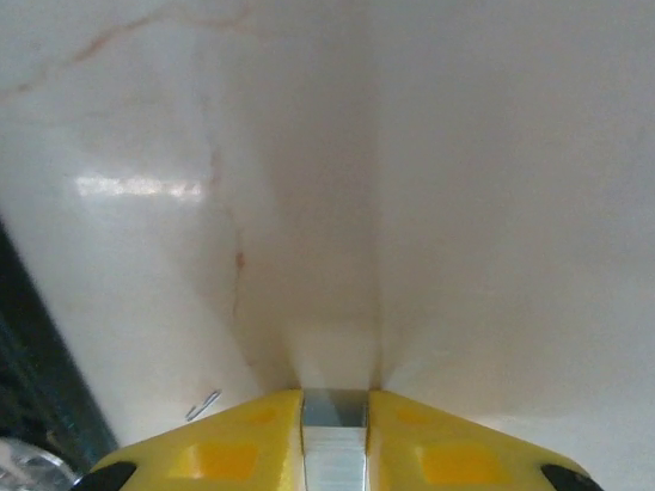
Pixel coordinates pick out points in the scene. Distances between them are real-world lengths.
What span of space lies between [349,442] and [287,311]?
0.035 metres

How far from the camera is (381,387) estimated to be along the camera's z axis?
0.089 m

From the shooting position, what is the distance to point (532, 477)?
60mm

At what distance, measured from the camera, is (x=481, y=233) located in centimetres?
6.7

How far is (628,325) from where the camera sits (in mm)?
76

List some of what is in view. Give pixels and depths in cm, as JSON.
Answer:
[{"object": "small grey metal staple strip", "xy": [335, 466], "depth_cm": 10.0}, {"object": "white worktop", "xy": [488, 197], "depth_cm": 6.4}]

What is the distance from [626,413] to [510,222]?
0.054 metres

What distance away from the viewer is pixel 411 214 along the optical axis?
0.217ft

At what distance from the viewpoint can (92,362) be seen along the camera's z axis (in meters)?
0.088

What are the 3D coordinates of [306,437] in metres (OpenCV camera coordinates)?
(-0.004, 0.039, 0.095)

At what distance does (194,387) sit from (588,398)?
0.247ft

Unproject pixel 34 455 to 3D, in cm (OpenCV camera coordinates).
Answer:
(-5.7, 4.1, 9.1)

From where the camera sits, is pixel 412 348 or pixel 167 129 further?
pixel 412 348

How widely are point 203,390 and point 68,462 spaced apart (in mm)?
33

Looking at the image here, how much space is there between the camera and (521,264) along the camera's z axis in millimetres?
70

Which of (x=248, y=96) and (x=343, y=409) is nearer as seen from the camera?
(x=248, y=96)

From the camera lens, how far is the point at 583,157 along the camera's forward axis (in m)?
0.060
